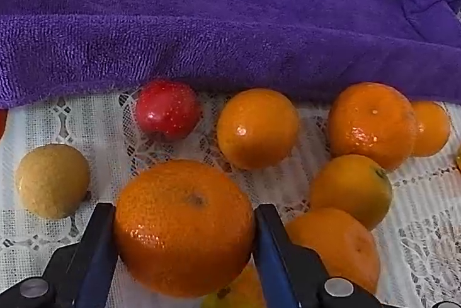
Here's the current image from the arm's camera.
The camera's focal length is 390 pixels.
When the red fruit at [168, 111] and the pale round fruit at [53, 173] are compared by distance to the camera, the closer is the pale round fruit.
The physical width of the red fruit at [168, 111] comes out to 2.4 centimetres.
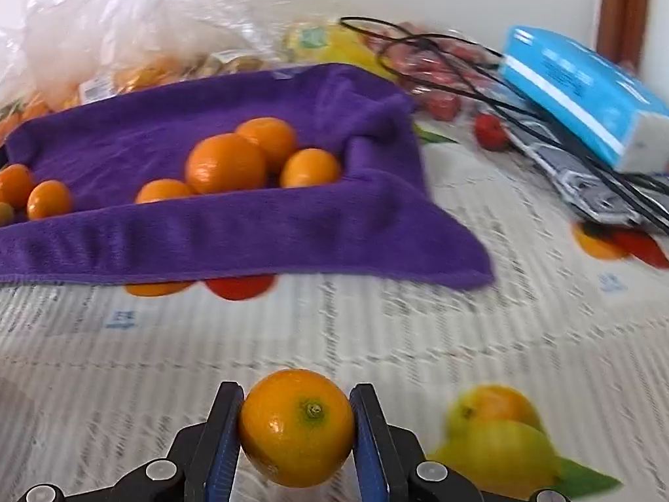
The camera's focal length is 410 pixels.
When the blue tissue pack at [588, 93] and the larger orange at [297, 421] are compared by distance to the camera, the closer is the larger orange.
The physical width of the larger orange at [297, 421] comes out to 3.1 centimetres.
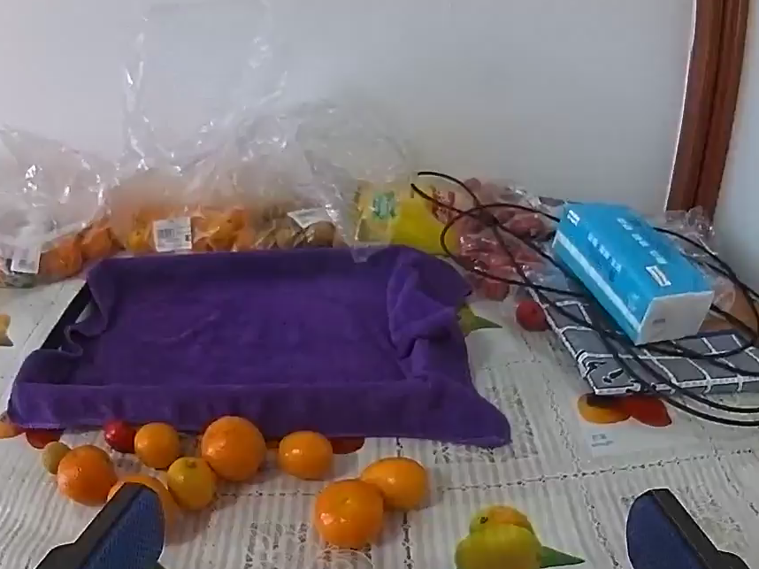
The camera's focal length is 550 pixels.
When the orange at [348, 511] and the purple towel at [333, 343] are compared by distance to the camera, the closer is the orange.
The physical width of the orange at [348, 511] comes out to 4.0 centimetres.
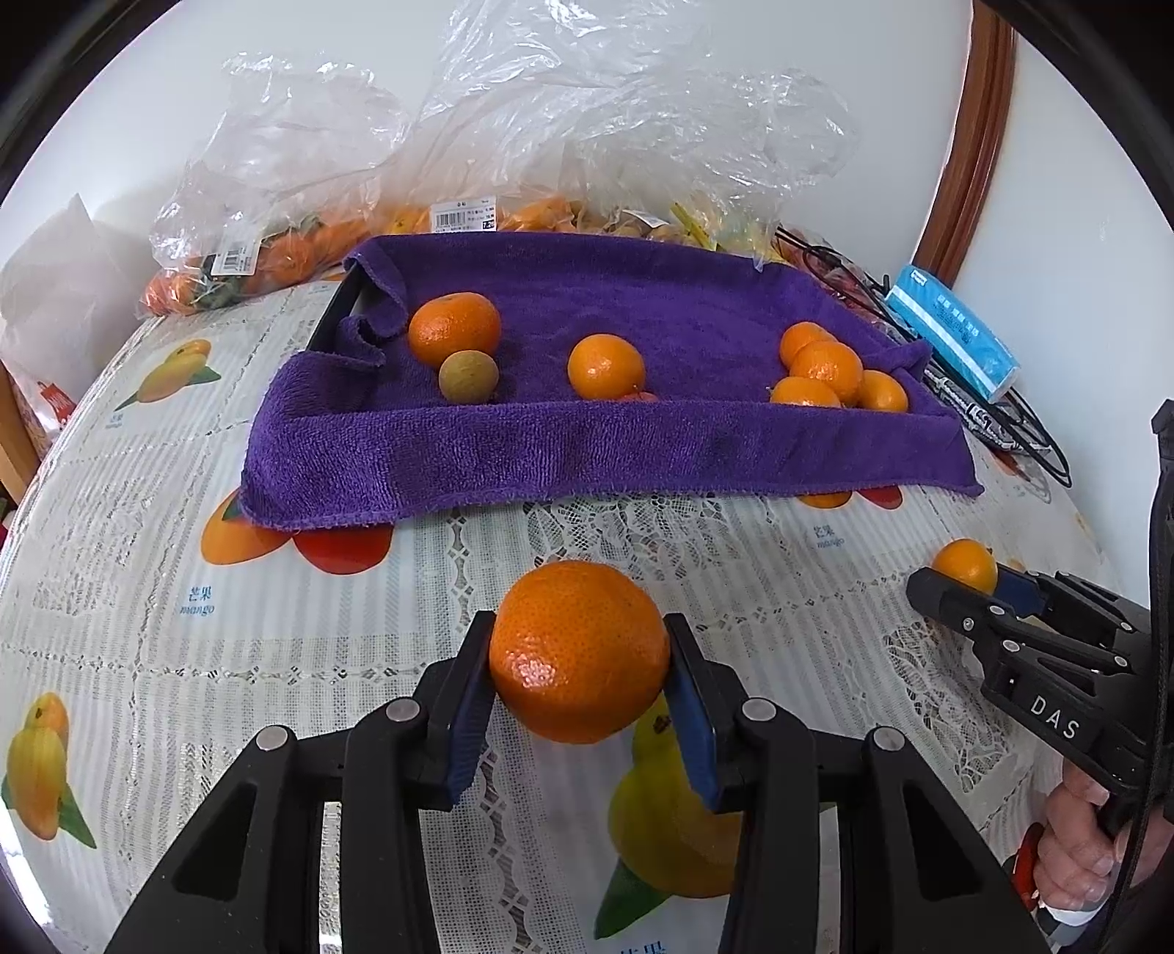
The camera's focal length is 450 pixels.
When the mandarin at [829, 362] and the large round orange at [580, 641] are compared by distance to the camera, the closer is the large round orange.
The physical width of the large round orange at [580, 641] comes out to 3.9 centimetres.
